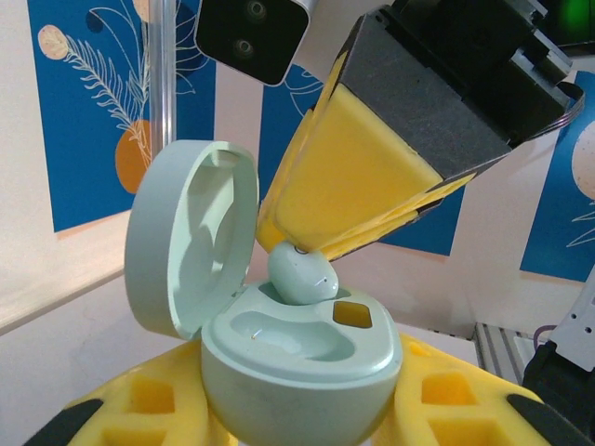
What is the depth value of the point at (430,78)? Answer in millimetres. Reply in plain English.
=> The distance from the camera to the point at (430,78) is 105 mm.
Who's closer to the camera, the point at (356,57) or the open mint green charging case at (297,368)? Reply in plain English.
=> The nearer to the camera, of the point at (356,57) and the open mint green charging case at (297,368), is the open mint green charging case at (297,368).
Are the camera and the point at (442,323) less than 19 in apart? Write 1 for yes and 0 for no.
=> 0
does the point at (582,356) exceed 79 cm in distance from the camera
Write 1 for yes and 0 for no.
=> 0
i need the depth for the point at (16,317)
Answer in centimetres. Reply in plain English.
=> In camera coordinates, the point at (16,317) has a depth of 59.1 cm.
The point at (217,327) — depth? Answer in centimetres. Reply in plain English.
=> From where the picture was taken, the point at (217,327) is about 7.1 cm away.
